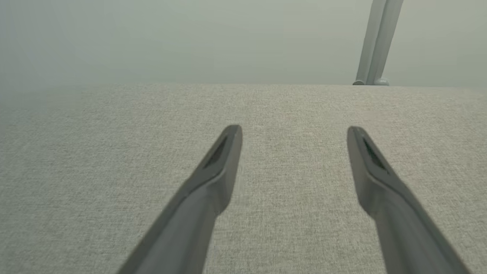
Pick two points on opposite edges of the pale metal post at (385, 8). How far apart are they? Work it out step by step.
Physical size ~ 7.2 cm
Edge pixels: (371, 6), (400, 12)
Apparent size = sqrt((400 - 371)**2 + (12 - 6)**2) = 30 px
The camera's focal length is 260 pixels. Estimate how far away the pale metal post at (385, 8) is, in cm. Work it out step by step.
Distance from the camera = focal length * physical size / apparent size = 260 * 7.2 / 30 = 62.4 cm
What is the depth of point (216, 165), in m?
0.08
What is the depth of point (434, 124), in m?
0.29
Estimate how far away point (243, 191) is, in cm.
20.5
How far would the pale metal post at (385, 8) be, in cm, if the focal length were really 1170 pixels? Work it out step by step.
Distance from the camera = focal length * physical size / apparent size = 1170 * 7.2 / 30 = 280.8 cm
